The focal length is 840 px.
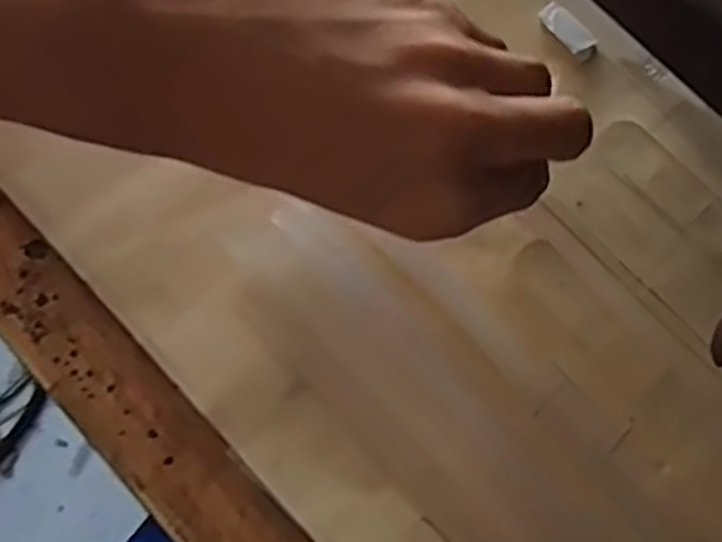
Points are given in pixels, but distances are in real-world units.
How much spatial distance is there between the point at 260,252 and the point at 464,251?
7.2 cm

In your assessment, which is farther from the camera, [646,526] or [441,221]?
[646,526]

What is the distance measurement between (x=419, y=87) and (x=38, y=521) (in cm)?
109.8

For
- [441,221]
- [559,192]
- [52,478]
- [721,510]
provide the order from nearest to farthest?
[441,221] → [721,510] → [559,192] → [52,478]

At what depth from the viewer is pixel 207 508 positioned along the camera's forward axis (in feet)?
0.98

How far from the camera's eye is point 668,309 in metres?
0.29

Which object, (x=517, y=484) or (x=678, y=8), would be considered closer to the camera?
(x=678, y=8)

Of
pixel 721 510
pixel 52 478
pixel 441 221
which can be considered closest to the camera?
pixel 441 221

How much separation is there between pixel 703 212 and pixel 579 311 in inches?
2.44

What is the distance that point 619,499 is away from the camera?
0.909ft

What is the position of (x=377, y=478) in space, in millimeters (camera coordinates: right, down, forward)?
(8, 69, 290)

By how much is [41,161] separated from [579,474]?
22.2cm

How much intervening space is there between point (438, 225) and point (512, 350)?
8.2 cm

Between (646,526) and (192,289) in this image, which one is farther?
(192,289)

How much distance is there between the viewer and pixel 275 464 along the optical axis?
29.6cm

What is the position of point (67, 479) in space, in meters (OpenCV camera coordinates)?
(-0.357, 0.262, 1.194)

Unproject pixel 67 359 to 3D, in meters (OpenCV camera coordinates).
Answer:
(-0.096, 0.029, 0.319)

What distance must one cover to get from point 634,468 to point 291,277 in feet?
0.45

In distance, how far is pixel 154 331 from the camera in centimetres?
31.3

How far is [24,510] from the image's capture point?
1179mm

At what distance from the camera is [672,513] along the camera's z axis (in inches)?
10.74

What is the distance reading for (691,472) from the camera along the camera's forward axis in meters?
0.28

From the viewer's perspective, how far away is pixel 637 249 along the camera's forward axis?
299 millimetres
